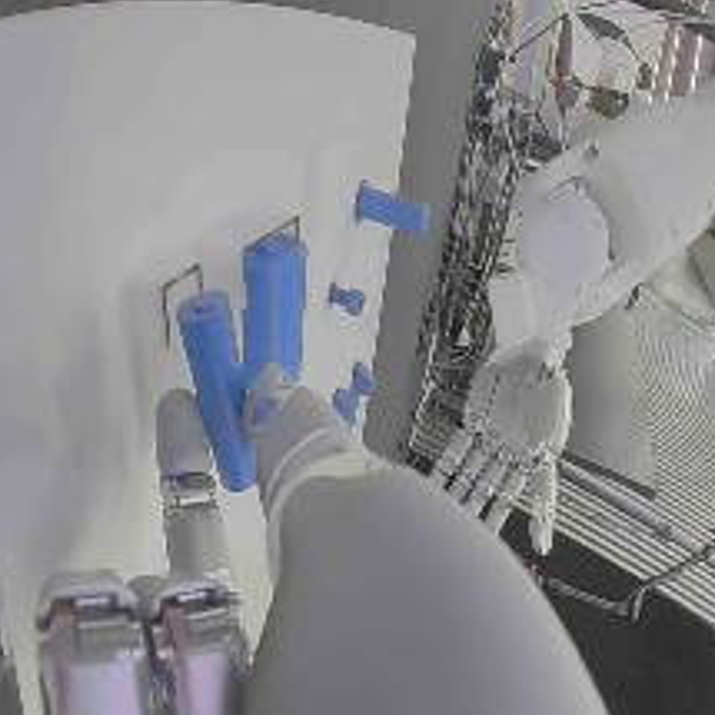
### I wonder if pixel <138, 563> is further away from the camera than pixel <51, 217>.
Yes

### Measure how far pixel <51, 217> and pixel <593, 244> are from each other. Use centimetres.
35.1

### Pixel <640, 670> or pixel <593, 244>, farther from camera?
pixel <640, 670>

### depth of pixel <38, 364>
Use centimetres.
10.1

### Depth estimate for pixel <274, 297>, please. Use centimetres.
16.6

